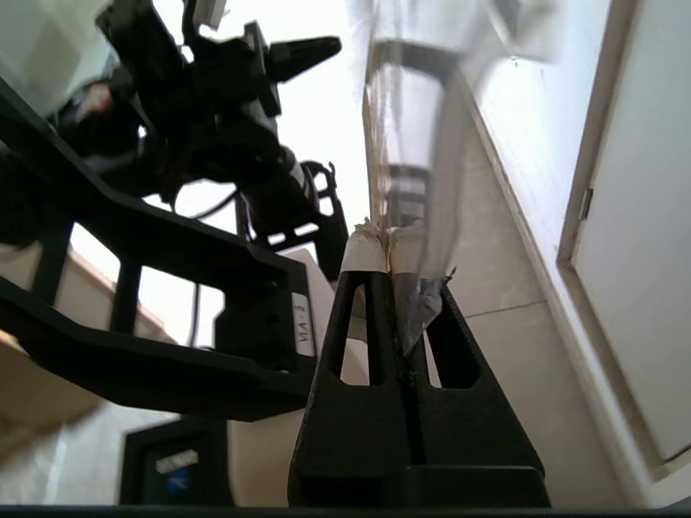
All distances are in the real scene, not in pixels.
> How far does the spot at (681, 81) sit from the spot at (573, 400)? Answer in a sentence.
I'd say 0.93 m.
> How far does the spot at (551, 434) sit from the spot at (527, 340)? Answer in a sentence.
I'd say 0.27 m.
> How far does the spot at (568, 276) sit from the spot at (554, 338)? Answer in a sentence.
I'd say 0.26 m.
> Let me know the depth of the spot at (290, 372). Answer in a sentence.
That's 0.23 m.
